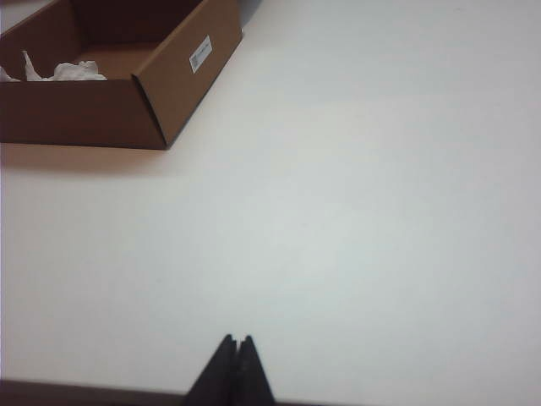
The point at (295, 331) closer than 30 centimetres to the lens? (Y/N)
Y

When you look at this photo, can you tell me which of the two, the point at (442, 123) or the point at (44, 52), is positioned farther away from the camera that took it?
the point at (44, 52)

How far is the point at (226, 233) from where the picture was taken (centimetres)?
~23.0 centimetres

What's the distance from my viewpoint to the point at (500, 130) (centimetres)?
~25.2 centimetres

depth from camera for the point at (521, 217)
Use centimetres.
~20.4 centimetres

